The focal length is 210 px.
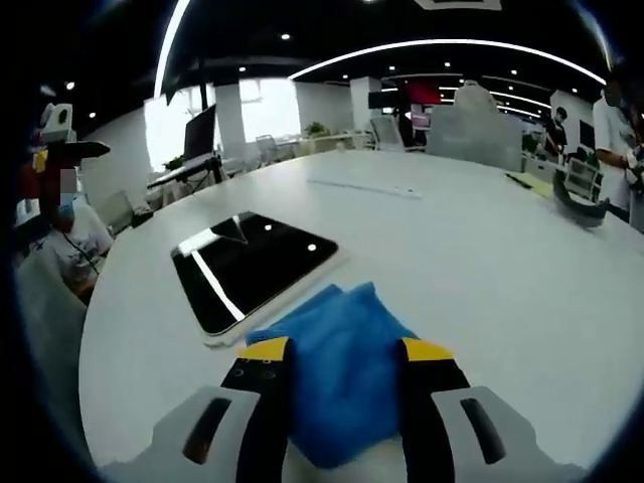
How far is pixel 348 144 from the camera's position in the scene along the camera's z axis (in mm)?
4116

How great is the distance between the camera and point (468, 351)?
10.7 cm

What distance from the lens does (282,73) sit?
4044 millimetres

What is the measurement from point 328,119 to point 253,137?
246.5cm

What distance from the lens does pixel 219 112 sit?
3586mm

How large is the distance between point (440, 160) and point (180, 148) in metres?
4.629

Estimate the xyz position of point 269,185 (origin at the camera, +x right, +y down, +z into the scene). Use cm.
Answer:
(-17.8, -16.6, 53.7)

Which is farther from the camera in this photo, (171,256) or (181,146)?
(181,146)

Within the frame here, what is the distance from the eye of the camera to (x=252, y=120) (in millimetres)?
4200

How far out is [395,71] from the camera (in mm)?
4339

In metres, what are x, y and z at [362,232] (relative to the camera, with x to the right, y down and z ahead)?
(0.033, -0.017, 0.256)

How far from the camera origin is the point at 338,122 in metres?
5.845

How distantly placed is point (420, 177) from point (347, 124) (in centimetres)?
678.3

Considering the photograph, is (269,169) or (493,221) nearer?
(493,221)

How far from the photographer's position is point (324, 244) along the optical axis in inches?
9.08

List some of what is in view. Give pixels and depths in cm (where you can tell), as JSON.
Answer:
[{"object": "mirror", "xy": [250, 267]}, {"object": "cleaning cloth", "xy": [337, 352], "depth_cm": 9.5}, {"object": "tabletop", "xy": [483, 262], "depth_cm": 18.1}]

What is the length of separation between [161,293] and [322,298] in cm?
20.1

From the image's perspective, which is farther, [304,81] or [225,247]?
[304,81]
